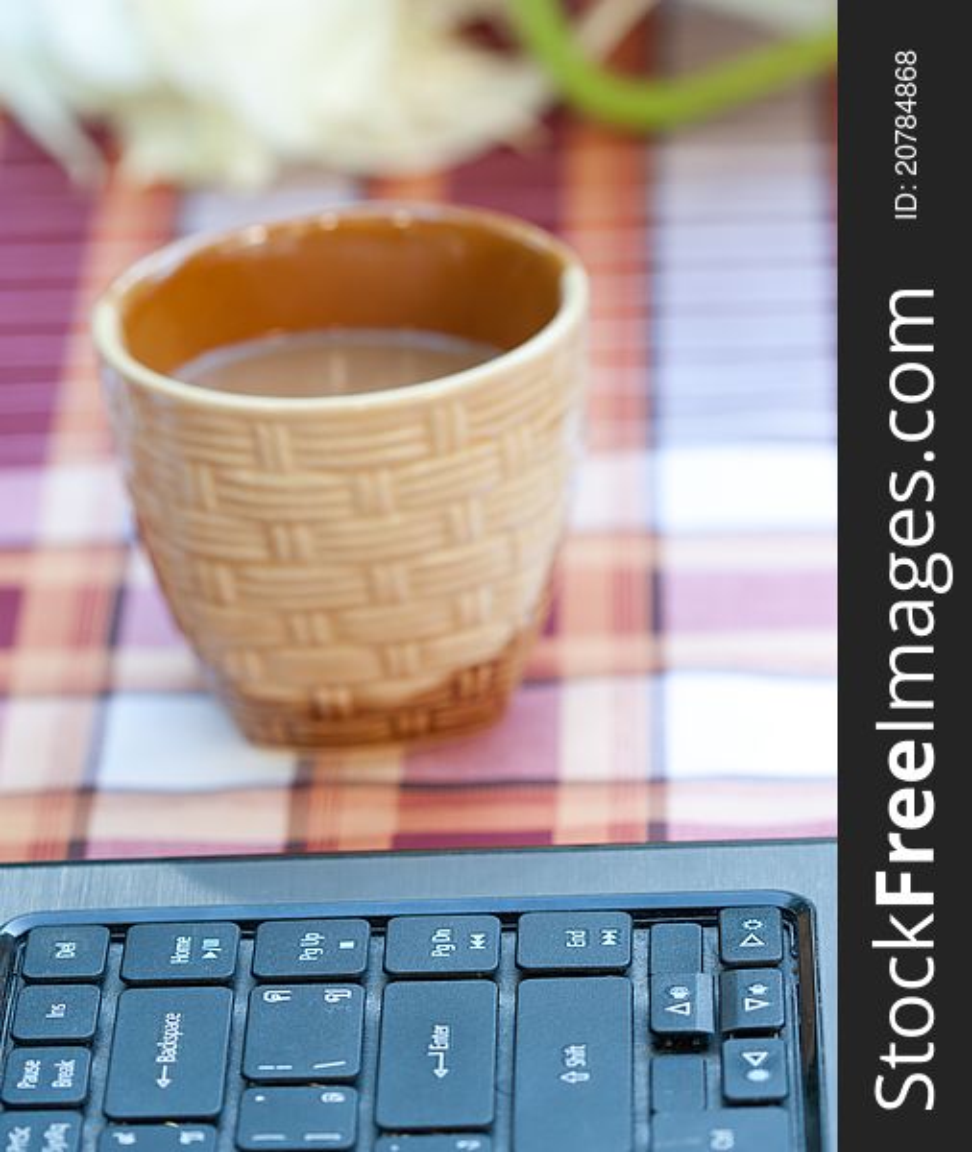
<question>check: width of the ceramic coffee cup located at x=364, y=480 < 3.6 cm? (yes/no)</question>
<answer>no</answer>
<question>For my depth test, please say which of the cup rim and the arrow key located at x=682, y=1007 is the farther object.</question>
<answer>cup rim</answer>
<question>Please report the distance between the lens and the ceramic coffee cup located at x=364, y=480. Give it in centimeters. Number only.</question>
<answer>53.5</answer>
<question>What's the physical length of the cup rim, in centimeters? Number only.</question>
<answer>8.1</answer>
